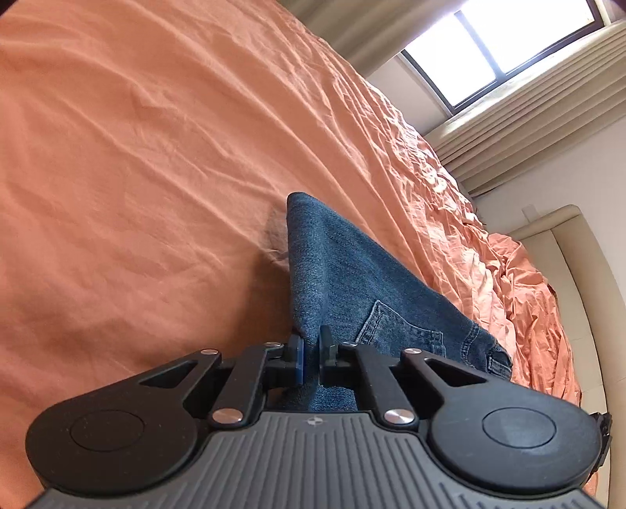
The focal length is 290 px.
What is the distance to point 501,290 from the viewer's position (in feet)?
2.823

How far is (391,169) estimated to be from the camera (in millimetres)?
561

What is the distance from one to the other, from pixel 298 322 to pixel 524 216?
1999mm

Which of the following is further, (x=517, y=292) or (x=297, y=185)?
(x=517, y=292)

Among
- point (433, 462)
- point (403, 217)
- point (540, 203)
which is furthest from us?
point (540, 203)

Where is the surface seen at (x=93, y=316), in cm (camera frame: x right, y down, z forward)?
(-11.1, 2.8, 11.4)

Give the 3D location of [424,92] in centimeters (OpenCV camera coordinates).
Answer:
(66.0, -101.6, 146.0)

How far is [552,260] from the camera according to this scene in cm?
120.3

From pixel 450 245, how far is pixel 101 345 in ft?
2.132

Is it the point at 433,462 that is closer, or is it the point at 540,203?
the point at 433,462

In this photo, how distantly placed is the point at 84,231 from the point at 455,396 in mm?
181

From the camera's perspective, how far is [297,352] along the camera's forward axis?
10.7cm

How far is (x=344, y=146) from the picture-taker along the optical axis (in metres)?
0.447

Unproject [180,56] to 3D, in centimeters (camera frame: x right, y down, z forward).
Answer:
(-14.6, -22.2, 23.5)

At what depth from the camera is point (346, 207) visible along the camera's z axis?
0.350 meters

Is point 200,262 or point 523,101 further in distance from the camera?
point 523,101

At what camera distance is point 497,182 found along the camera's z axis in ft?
5.901

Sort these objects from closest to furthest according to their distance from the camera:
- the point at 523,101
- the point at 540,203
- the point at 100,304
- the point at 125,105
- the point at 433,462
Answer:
the point at 433,462 → the point at 100,304 → the point at 125,105 → the point at 523,101 → the point at 540,203

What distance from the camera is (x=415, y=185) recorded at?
61.0 centimetres

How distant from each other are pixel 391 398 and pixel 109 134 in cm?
21.8

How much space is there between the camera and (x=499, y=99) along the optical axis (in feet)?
4.185

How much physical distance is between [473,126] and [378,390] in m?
1.875

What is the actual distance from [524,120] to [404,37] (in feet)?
3.045
